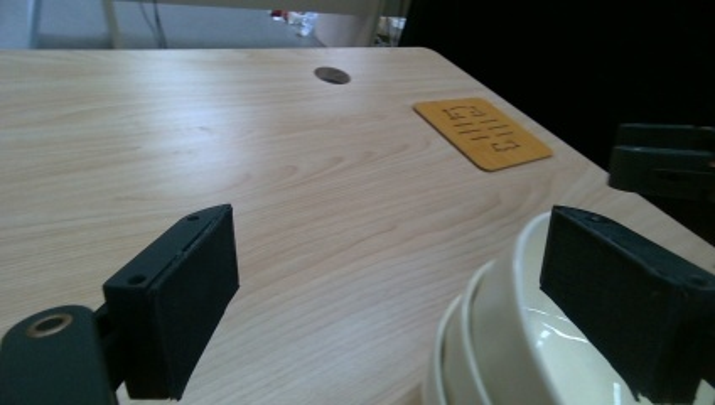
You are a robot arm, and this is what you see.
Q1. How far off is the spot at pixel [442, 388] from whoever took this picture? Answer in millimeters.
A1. 151 millimeters

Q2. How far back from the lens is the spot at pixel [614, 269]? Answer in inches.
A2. 2.8 inches

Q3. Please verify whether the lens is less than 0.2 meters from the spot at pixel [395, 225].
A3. no

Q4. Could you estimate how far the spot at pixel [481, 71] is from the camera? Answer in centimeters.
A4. 124.8 centimeters

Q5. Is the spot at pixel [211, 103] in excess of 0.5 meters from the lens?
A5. no

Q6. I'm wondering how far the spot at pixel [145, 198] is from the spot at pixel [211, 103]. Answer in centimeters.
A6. 14.6 centimeters

